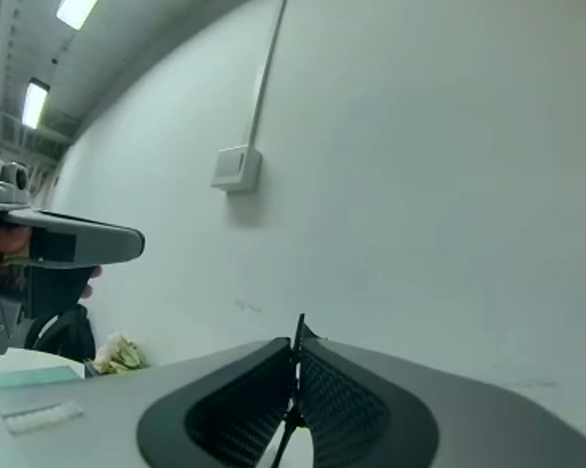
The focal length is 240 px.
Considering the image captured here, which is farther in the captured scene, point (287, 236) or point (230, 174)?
point (230, 174)

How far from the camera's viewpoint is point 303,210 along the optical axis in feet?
1.315

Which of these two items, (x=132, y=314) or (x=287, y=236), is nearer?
(x=287, y=236)

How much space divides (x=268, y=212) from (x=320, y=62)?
345 mm

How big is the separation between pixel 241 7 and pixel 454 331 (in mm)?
1204

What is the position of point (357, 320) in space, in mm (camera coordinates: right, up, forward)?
(89, -122, 322)

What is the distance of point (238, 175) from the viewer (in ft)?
1.440

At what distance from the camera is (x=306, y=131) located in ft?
1.411

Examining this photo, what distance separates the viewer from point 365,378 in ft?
0.236

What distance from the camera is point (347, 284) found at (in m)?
0.339

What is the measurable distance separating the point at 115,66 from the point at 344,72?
218.4 centimetres

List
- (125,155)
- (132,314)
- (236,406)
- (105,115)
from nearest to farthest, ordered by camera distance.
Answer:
(236,406), (132,314), (125,155), (105,115)

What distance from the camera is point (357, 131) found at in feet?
1.236

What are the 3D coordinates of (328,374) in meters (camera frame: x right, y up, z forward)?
(0.013, -0.053, 0.084)

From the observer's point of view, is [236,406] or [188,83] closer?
[236,406]

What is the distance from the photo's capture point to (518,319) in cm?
21.9

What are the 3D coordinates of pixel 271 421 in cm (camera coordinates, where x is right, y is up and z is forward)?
(-1.0, -8.5, 9.5)

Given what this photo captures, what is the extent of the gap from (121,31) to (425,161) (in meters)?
2.086

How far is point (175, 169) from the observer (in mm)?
641

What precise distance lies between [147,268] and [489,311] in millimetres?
749

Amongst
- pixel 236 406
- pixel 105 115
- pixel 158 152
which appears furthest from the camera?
pixel 105 115

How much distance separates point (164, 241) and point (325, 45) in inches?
24.35

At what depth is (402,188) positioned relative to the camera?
1.064 feet
